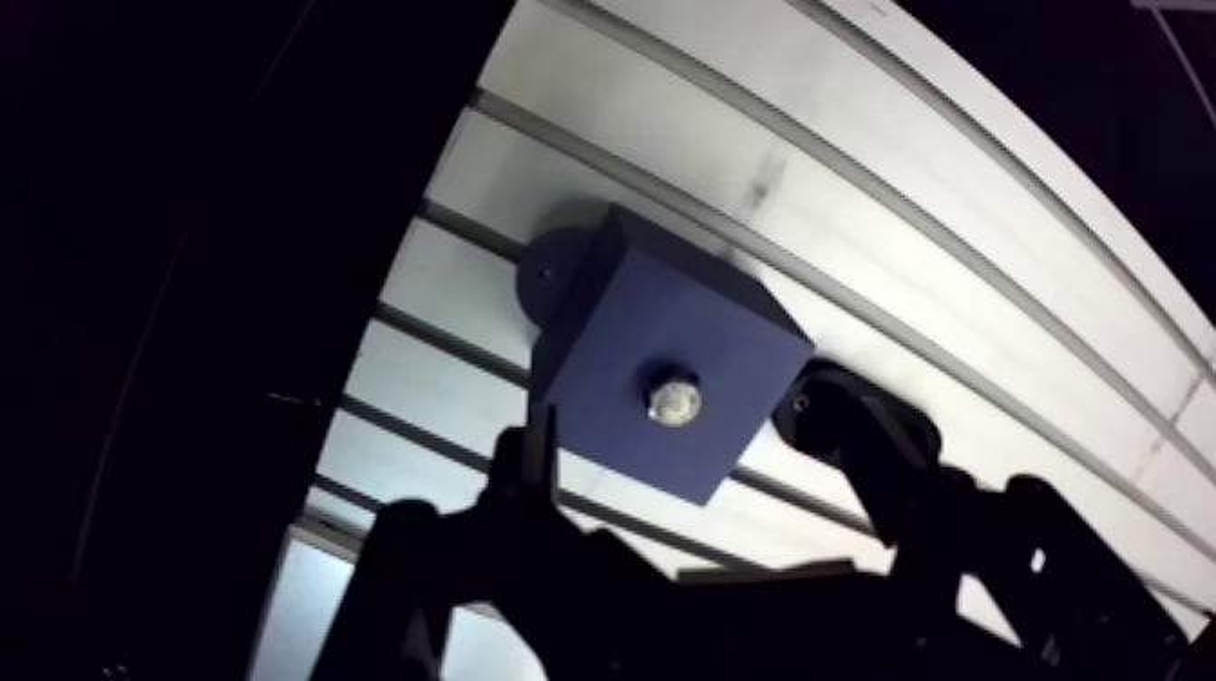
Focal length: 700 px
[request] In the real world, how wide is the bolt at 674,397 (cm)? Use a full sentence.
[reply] Width-wise, the bolt at 674,397 comes in at 1.7 cm.
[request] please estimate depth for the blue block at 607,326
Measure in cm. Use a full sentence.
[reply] From where the picture was taken, the blue block at 607,326 is about 22.4 cm away.
